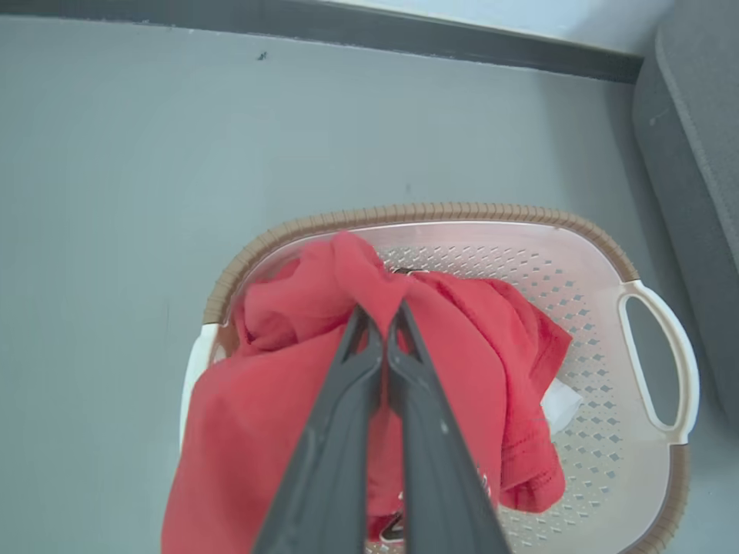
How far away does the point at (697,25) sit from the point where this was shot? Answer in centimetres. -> About 36.6 cm from the camera.
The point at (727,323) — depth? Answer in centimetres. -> The depth is 35.8 cm.
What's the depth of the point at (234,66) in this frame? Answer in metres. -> Roughly 0.405 m from the viewpoint.
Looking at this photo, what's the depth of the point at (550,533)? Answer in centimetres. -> 23.6 cm.
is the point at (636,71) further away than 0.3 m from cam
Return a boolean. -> true
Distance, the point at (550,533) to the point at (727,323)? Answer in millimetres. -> Straight line: 305 mm.
